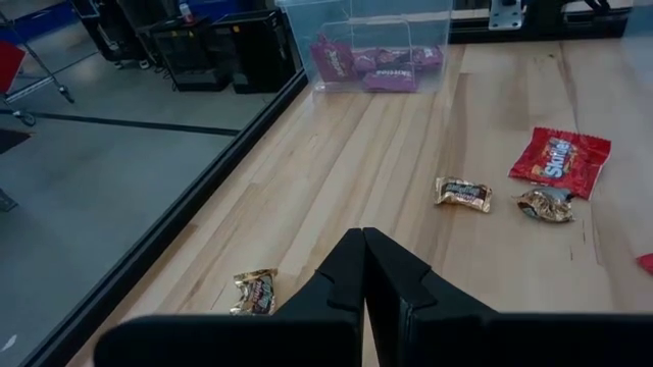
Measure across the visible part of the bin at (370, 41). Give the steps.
True size ≈ 21.5 cm
Edge pixels: (298, 46), (446, 46)
Size in pixels = 446 − 298 = 148 px
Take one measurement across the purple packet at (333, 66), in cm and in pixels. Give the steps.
True size ≈ 6.0 cm
Edge pixels: (329, 41), (336, 81)
Size in pixels = √((336 − 329)² + (81 − 41)²) = 41 px
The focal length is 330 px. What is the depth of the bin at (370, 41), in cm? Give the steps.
Distance = focal length × true size / size in pixels = 330 × 21.5 / 148 = 47.9 cm
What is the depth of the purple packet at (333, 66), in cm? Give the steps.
Distance = focal length × true size / size in pixels = 330 × 6.0 / 41 = 48.3 cm
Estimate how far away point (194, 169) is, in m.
1.99
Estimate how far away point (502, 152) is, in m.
0.36
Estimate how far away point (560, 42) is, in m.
0.53
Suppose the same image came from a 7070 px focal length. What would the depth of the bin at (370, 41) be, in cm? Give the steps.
Distance = focal length × true size / size in pixels = 7070 × 21.5 / 148 = 1027.1 cm
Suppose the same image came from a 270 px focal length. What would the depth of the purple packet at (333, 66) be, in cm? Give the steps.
Distance = focal length × true size / size in pixels = 270 × 6.0 / 41 = 39.5 cm
